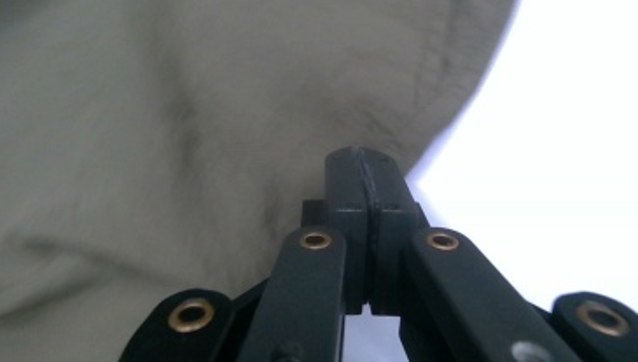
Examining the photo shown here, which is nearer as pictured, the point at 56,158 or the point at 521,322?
the point at 521,322

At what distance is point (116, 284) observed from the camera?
0.417 ft

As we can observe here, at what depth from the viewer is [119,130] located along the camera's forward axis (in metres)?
0.15

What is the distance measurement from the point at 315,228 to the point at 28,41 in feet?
0.53

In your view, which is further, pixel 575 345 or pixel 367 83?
pixel 367 83

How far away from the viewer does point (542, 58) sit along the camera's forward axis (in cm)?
14.8

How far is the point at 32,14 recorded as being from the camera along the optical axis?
160 millimetres

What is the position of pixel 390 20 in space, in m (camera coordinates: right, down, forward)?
(0.030, -0.067, 0.155)

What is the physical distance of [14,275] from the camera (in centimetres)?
12.8

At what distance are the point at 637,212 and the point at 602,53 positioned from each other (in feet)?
0.21

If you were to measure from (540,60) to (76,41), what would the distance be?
192mm

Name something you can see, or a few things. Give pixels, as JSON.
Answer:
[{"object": "hem", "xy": [394, 147]}]

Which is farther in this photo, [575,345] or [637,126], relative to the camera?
[637,126]

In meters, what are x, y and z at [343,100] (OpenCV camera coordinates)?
(0.009, -0.031, 0.145)

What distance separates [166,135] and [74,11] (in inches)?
2.83

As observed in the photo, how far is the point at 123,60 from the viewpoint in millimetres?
158

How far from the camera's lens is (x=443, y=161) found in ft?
0.41

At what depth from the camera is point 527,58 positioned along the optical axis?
0.474 ft
